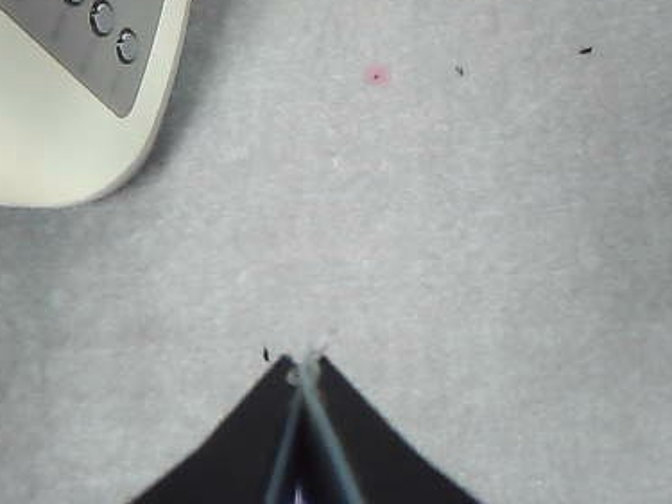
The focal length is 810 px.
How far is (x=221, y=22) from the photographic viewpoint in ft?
1.263

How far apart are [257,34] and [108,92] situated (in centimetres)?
9.5

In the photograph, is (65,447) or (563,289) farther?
(65,447)

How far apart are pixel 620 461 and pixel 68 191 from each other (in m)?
0.238

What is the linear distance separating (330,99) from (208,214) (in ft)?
0.247

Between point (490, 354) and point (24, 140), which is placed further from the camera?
point (490, 354)

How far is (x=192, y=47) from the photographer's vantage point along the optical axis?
38.5cm

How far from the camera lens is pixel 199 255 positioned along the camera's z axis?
355 millimetres

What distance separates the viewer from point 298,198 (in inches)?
13.86

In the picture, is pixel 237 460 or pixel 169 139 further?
pixel 169 139

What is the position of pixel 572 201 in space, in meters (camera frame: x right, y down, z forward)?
(0.095, -0.020, 0.326)

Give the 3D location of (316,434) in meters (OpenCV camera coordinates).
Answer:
(-0.003, 0.024, 0.108)

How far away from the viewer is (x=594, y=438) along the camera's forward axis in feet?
0.991

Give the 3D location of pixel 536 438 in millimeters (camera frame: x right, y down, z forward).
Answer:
(74, 69, 306)

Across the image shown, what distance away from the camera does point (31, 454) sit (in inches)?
13.70

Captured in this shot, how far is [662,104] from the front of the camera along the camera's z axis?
32.8 centimetres

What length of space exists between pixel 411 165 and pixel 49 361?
0.181 metres

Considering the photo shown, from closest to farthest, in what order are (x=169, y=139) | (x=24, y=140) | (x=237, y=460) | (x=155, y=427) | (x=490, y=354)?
1. (x=237, y=460)
2. (x=24, y=140)
3. (x=490, y=354)
4. (x=155, y=427)
5. (x=169, y=139)

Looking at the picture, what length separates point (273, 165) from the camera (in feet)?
1.178

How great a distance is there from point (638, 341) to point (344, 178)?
13.4 cm

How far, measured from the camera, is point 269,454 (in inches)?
3.76

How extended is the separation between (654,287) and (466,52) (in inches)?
4.98

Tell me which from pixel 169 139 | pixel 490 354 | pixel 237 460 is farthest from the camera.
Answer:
pixel 169 139
